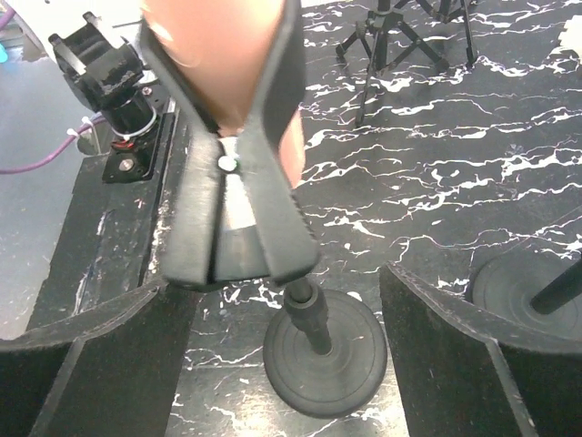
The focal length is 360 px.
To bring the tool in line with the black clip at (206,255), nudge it left.
